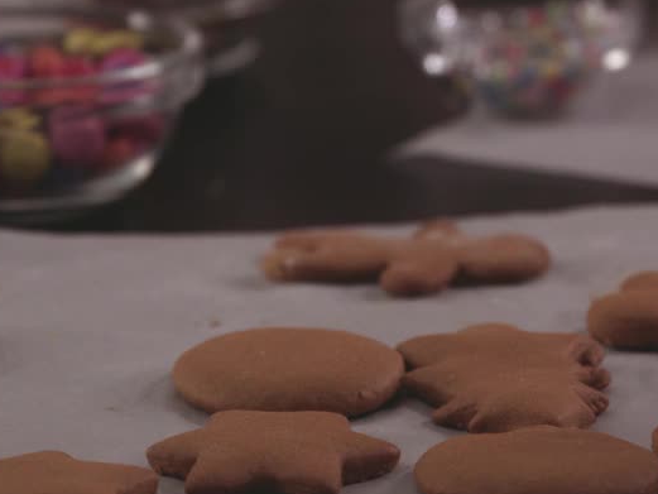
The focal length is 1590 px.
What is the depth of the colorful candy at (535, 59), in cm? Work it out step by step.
Endpoints: (467, 68), (606, 68)
Real span ≈ 8.4 cm
Span in pixels = 606 − 467 = 139 px
Distance from the camera = focal length × real span / span in pixels = 1590 × 8.4 / 139 = 96.1 cm
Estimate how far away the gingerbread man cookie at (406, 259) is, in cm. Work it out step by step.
Endpoints: (259, 268), (550, 250)
Real span ≈ 12.7 cm
Span in pixels = √((550 − 259)² + (268 − 250)²) = 292 px
Distance from the camera = focal length × real span / span in pixels = 1590 × 12.7 / 292 = 69.2 cm
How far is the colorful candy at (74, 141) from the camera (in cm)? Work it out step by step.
Endpoints: (49, 141), (106, 141)
Real span ≈ 2.8 cm
Span in pixels = 106 − 49 = 57 px
Distance from the camera = focal length × real span / span in pixels = 1590 × 2.8 / 57 = 78.1 cm
